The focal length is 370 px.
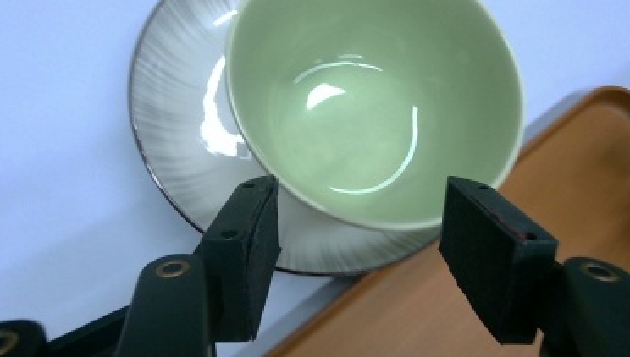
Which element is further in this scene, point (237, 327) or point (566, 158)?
point (566, 158)

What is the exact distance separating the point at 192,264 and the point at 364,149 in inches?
7.08

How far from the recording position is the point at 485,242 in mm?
81

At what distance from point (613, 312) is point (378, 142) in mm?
189

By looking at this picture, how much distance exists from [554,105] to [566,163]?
0.05m

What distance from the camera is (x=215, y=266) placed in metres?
0.07

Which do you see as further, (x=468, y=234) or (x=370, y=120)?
(x=370, y=120)

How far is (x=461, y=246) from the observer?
0.09 meters

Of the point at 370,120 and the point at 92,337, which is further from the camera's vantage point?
the point at 370,120

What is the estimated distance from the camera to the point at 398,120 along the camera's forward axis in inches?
9.62

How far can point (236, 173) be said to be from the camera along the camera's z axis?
222mm

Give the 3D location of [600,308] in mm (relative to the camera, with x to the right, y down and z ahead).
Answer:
(46, 21, 57)

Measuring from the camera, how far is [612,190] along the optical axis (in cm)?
27.2

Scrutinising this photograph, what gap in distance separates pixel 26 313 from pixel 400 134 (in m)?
0.22

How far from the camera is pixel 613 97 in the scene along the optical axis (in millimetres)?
291

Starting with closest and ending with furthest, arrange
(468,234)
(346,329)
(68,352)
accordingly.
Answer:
(68,352) → (468,234) → (346,329)

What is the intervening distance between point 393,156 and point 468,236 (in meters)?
0.15

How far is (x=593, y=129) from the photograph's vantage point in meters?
0.28

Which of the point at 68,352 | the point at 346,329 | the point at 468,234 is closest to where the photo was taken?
the point at 68,352

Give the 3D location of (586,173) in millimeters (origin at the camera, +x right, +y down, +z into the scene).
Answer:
(208, -4, 273)

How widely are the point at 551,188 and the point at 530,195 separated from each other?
19 millimetres

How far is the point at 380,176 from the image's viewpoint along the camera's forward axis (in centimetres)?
23.3

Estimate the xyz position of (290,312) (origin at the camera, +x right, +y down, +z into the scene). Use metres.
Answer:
(-0.014, 0.076, 0.207)
